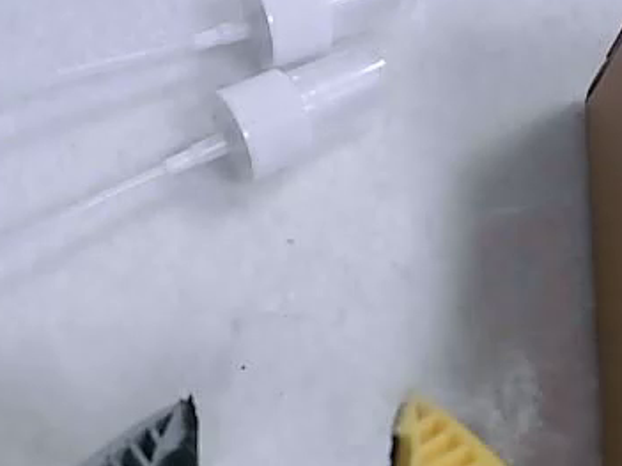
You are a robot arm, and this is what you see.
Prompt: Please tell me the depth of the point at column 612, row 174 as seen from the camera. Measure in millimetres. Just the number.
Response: 195

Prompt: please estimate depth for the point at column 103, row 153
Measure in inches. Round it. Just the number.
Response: 9

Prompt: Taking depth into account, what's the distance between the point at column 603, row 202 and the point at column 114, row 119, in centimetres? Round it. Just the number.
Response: 13

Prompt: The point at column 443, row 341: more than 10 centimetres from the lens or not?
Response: Yep.

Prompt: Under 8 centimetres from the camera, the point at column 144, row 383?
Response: Nope.

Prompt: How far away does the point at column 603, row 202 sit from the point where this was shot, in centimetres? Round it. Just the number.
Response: 20

